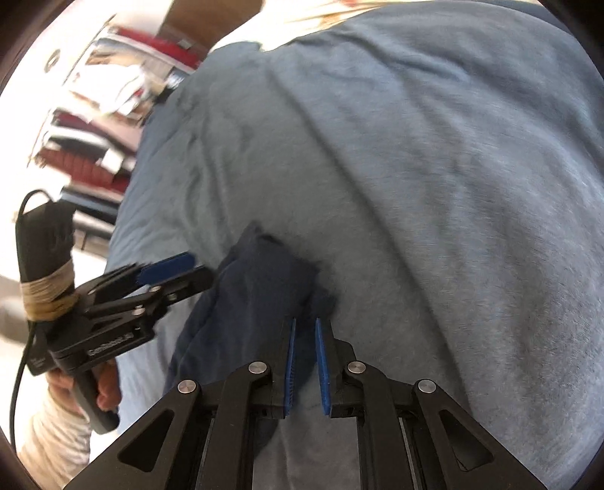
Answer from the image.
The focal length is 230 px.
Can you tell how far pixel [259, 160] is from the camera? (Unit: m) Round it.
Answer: ~0.21 m.
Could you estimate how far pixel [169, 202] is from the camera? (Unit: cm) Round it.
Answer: ~39 cm.
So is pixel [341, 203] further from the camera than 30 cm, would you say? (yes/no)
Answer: No.
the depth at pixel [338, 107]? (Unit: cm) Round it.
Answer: ~15 cm.
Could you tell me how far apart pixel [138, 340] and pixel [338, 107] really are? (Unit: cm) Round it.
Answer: ~21 cm.
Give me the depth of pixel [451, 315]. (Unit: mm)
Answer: ~90 mm.
